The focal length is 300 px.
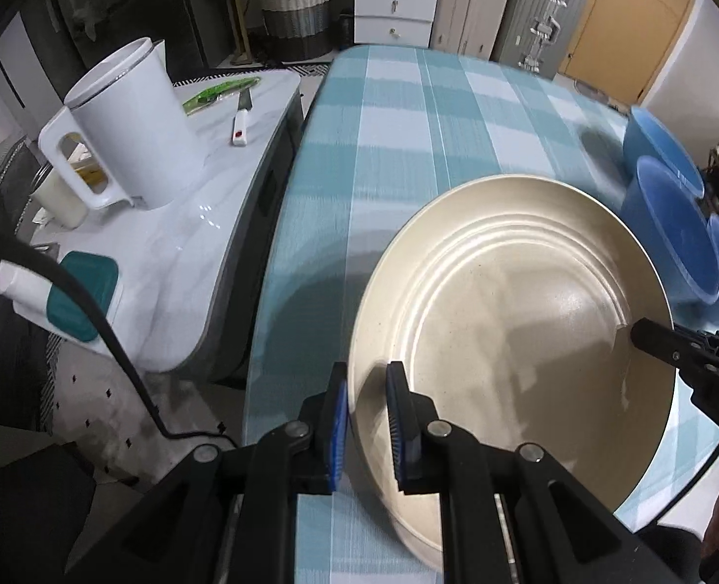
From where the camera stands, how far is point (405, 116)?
294mm

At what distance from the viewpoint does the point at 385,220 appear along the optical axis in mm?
240

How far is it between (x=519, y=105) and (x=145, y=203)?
550mm

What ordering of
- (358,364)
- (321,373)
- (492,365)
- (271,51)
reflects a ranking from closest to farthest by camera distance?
(358,364), (492,365), (321,373), (271,51)

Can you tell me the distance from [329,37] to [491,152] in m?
1.360

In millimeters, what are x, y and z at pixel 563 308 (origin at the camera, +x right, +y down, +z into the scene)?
(117, 10, 145)

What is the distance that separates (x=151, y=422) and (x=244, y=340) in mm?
438

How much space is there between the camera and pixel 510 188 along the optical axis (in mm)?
144

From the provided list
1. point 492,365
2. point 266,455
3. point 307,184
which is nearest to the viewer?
point 266,455

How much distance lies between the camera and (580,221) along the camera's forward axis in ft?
0.463

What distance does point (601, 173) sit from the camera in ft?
0.927

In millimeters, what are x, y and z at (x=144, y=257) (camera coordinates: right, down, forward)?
(-284, -45, 322)

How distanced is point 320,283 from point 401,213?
8.9 cm

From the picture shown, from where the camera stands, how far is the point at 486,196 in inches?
5.70

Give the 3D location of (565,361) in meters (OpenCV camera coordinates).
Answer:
(0.116, 0.040, 0.138)

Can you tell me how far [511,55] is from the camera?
3.073 ft

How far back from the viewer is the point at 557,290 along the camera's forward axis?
14.7 centimetres

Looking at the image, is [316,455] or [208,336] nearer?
[316,455]

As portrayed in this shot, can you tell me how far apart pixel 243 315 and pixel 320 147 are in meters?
0.252

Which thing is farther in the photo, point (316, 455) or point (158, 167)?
point (158, 167)

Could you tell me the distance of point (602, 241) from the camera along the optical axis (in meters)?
0.137

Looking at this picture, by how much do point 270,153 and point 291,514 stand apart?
45.4 centimetres

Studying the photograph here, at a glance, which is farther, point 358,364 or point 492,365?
point 492,365
